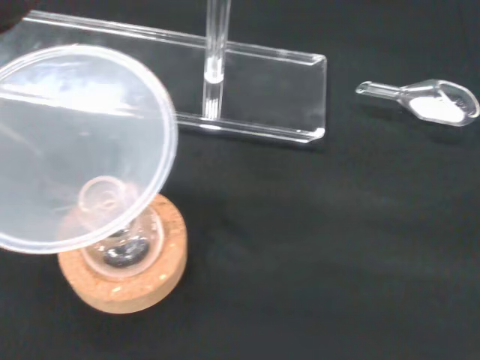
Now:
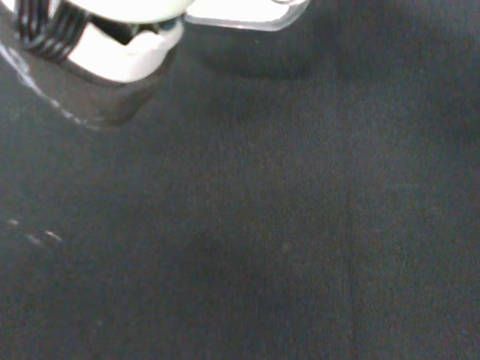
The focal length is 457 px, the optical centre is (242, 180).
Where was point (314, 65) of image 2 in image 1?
out of view
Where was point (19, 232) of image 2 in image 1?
[367, 192]
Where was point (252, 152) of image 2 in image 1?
[462, 170]
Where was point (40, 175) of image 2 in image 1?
[370, 171]
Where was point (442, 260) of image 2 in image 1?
out of view
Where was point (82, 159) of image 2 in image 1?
[386, 166]
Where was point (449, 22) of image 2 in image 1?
out of view
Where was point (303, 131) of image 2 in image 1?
out of view
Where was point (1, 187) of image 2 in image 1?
[355, 174]
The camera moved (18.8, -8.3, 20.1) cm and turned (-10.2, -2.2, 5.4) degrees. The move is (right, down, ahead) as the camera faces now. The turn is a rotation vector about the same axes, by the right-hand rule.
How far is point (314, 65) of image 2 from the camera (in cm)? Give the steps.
Match in image 1: out of view, so can't triangulate
Estimated depth ≈ 18.0 cm
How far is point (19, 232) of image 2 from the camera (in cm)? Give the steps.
Match in image 1: (367, 192)
Lens distortion: small
Corrected for the turn = (367, 192) rotated by (10.2, 2.2, -5.4) degrees = (385, 97)
Disparity in x = 385 − 19 = 366 px
Pixels from centre = 385 − 242 = 143 px
Depth = (focal length × move right − pixels from centre × move ahead) ÷ disparity = (457 × 18.8 − 143 × 20.1) ÷ 366 = (8591.6 − 2874.3) ÷ 366 = 5717.3 ÷ 366 = 15.6 cm
